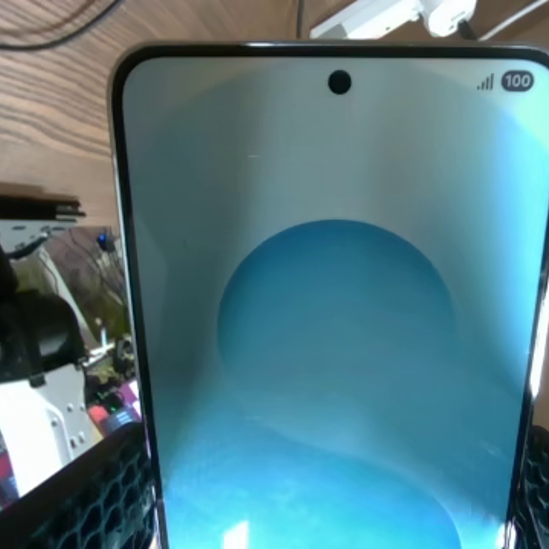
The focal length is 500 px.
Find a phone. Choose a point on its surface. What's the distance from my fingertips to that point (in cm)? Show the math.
Where the fingertips would meet: pixel (330, 450), depth: about 9.5 cm
Phone: pixel (342, 170), depth: about 7.8 cm
Forward = object depth - fingertip depth = 7.8 - 9.5 = -1.7 cm
Right of the fingertips: about 0.2 cm
Down from the fingertips: about -5.0 cm
Distance = sqrt(forward^2 + right^2 + down^2) = sqrt((-1.7)^2 + 0.2^2 + (-5.0)^2) = 5.3 cm
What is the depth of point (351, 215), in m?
0.080
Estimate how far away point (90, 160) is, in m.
0.481
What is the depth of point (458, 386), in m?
0.088
